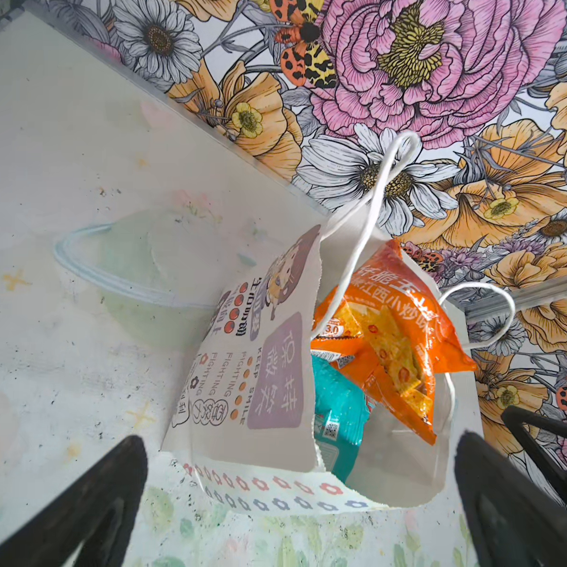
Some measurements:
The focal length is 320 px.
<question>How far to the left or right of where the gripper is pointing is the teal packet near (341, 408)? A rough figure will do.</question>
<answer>right 0.03m</answer>
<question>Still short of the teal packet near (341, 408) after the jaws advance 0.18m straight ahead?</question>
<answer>no</answer>
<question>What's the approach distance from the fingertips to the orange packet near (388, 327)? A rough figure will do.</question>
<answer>0.12m</answer>
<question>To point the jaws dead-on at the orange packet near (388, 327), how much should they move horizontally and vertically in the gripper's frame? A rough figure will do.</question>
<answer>right 0.06m and down 0.04m</answer>
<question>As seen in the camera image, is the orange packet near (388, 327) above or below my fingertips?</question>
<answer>above</answer>
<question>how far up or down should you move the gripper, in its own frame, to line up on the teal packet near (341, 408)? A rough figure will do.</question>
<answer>down 0.12m</answer>
